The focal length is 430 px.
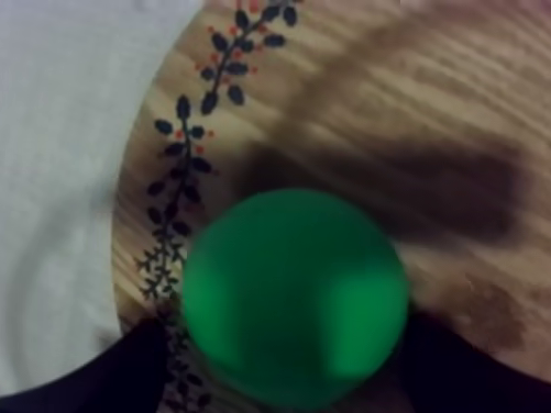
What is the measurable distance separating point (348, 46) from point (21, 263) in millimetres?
198

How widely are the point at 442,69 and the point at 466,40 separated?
0.051 ft

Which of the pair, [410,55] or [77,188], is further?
[77,188]

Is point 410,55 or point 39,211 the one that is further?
point 39,211

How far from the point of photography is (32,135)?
188 mm

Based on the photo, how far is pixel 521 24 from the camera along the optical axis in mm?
131

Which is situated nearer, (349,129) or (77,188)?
(349,129)

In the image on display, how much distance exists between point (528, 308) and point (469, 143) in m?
0.07

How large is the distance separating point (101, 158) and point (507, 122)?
0.555ft

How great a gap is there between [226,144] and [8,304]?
172 millimetres

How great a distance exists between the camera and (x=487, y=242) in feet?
0.47

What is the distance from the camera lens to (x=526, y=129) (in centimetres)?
13.6

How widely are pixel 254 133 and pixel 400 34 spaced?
0.216ft

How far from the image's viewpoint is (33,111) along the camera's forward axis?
18.6 cm

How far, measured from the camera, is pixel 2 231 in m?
0.20

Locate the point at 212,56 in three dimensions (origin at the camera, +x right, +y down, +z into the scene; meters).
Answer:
(-0.024, -0.057, 0.155)

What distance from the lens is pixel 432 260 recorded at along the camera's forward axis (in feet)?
0.49

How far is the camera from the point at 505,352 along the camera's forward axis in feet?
0.49

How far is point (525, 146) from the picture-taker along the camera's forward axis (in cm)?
13.7

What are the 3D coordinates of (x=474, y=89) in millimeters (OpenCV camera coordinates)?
(72, -42, 138)

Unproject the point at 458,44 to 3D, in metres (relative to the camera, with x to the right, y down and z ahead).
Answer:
(0.066, -0.059, 0.136)
